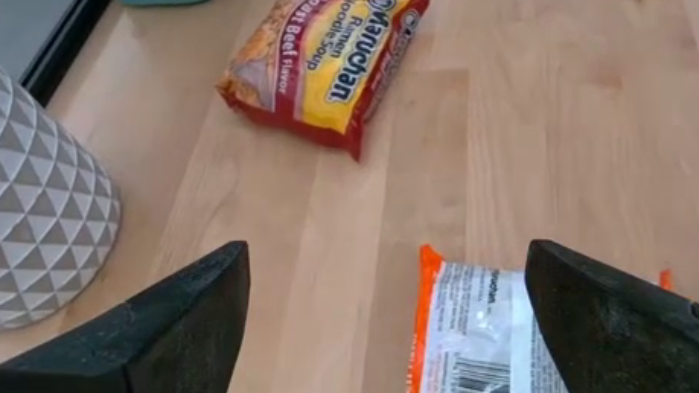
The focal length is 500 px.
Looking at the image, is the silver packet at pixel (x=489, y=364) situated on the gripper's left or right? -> Easy: right.
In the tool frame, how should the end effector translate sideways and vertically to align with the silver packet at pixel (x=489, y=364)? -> You'd move 48 mm right and 83 mm down.
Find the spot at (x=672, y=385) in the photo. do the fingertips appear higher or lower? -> The fingertips are higher in the photo.
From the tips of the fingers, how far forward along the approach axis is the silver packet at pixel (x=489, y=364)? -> About 68 mm, forward only.
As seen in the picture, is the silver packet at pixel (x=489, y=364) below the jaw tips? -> Yes.
